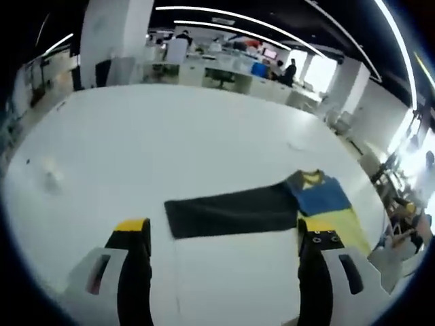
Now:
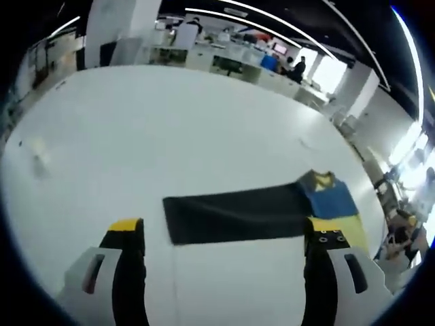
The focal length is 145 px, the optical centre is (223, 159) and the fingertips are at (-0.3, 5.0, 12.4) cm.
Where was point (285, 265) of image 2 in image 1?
[278, 255]
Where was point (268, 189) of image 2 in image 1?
[258, 189]
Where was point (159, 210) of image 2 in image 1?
[161, 212]
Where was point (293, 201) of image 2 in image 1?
[283, 199]
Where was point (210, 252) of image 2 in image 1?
[208, 245]
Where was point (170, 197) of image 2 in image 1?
[171, 201]
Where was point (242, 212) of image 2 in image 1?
[236, 210]
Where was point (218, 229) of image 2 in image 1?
[215, 225]
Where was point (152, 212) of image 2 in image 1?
[154, 214]
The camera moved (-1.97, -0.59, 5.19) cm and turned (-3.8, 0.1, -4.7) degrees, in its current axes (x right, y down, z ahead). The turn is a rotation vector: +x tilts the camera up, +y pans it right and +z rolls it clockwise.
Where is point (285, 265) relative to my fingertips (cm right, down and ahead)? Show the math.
Same point in image 1: (278, 255)
Lens distortion: too large to triangulate
Depth ≈ 20.4 cm
Right of the camera ≈ 12.0 cm
Down from the camera ≈ 20.5 cm
From the fingertips = (right, down, depth) − fingertips = (12.0, 20.5, 20.4) − (-0.3, 5.0, 12.4) = (12.3, 15.5, 8.0) cm
If I closed now, would that point be between the fingertips? no
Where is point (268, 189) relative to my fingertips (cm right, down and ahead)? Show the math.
Same point in image 1: (258, 189)
Lens distortion: too large to triangulate
Depth ≈ 32.0 cm
Right of the camera ≈ 10.6 cm
Down from the camera ≈ 6.9 cm
From the fingertips = (right, down, depth) − fingertips = (10.6, 6.9, 32.0) − (-0.3, 5.0, 12.4) = (10.9, 1.9, 19.6) cm
If I closed now, would that point be between the fingertips? no
